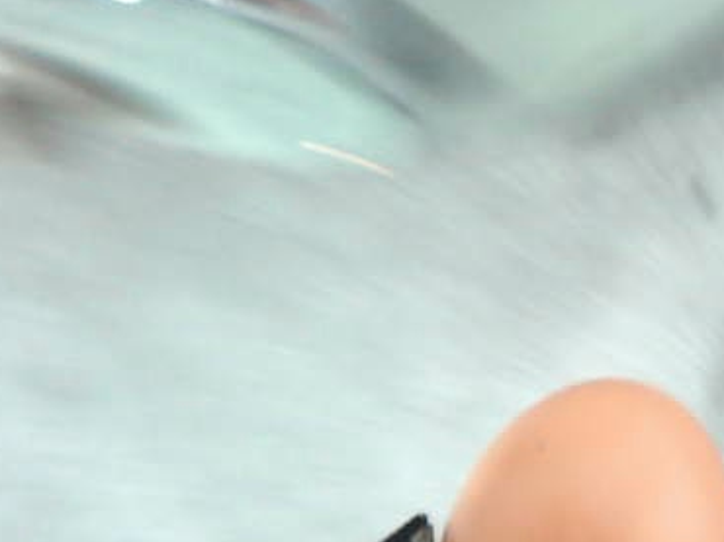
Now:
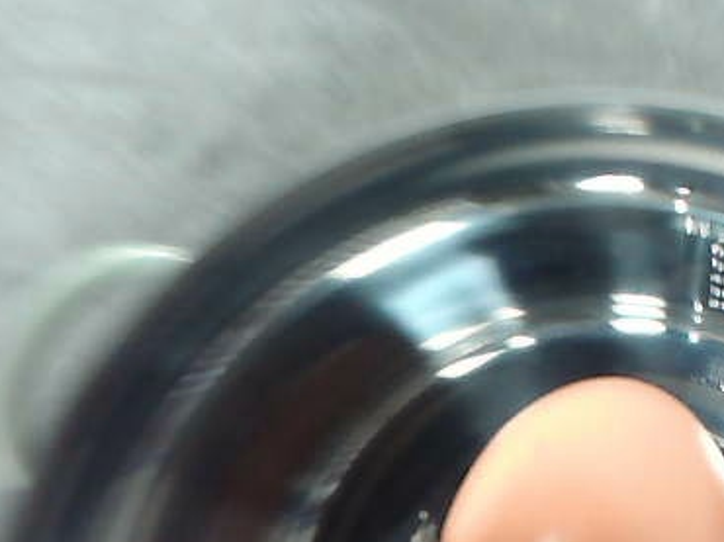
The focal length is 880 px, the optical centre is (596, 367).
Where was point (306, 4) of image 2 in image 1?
out of view
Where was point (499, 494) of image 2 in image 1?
moved
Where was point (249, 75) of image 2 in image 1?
out of view
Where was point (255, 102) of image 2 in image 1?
out of view
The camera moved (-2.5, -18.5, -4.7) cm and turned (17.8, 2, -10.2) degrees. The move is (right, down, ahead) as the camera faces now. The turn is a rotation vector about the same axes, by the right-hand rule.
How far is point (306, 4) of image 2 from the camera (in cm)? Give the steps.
Match in image 1: out of view, so can't triangulate
Depth: about 38.6 cm
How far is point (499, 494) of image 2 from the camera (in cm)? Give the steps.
Match in image 1: it moved, so can't triangulate
Depth: about 11.6 cm
